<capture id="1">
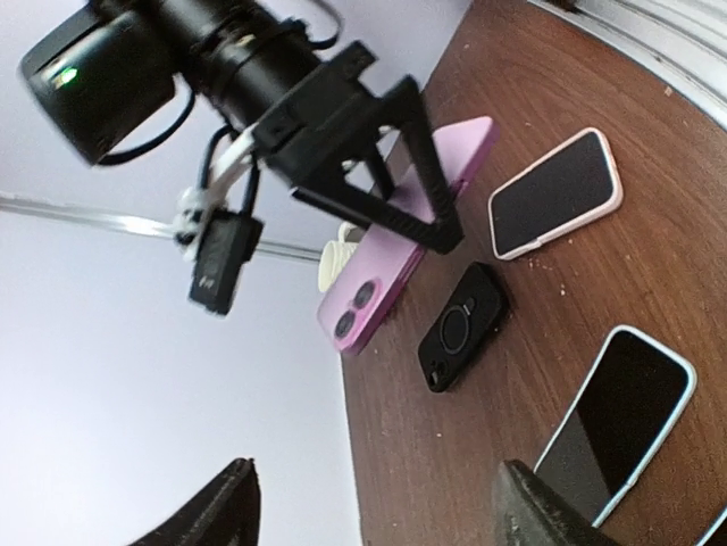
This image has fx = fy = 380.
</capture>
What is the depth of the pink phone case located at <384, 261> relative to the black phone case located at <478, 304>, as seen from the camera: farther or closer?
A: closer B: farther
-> A: closer
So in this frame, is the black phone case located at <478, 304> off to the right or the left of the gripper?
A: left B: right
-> B: right
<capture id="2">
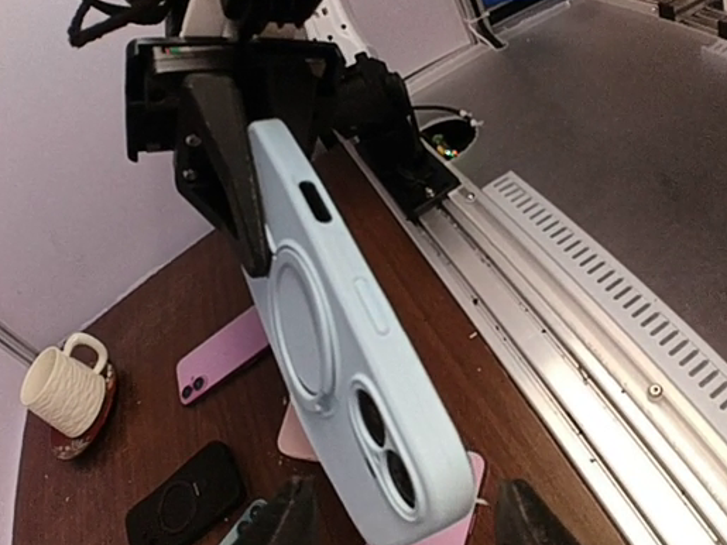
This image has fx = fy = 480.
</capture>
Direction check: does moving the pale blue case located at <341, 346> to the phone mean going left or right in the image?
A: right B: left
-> B: left
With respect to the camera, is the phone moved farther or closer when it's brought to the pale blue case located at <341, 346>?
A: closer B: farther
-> A: closer
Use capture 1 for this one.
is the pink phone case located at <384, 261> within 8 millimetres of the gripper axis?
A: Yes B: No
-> B: No
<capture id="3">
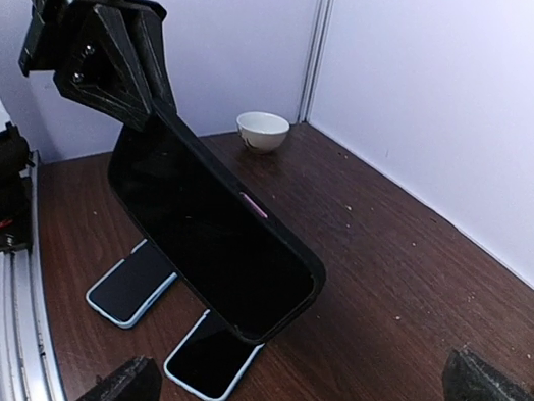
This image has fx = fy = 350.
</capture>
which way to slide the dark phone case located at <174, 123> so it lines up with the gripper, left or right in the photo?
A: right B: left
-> A: right
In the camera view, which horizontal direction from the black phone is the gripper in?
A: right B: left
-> A: right
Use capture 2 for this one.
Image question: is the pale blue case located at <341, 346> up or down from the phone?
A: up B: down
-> A: up
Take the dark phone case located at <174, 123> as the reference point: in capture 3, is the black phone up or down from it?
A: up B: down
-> B: down
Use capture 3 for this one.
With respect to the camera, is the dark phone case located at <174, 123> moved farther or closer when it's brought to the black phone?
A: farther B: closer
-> A: farther
